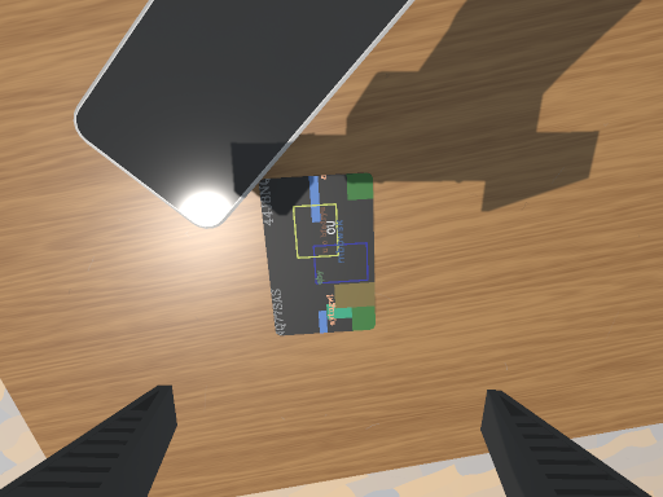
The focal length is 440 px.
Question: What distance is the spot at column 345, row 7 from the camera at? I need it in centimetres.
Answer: Somewhere near 17.4 centimetres.

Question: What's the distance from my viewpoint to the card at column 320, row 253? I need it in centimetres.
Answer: Depth: 22.1 centimetres.

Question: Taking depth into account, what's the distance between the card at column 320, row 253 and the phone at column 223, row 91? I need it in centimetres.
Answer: Best guess: 8.7 centimetres.

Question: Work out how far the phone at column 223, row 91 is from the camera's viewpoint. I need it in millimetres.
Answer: That's 184 millimetres.

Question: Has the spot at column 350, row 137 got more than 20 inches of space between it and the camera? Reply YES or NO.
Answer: NO.

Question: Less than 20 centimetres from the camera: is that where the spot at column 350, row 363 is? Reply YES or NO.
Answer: NO.

